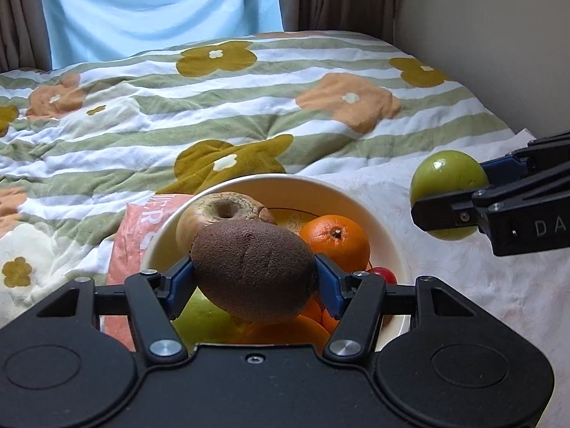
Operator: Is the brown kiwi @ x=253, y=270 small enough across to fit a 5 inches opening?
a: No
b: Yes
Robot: b
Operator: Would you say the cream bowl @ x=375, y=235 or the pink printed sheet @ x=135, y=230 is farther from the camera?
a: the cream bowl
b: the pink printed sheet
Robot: b
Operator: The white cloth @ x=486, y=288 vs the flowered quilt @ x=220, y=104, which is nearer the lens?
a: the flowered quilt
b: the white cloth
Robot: b
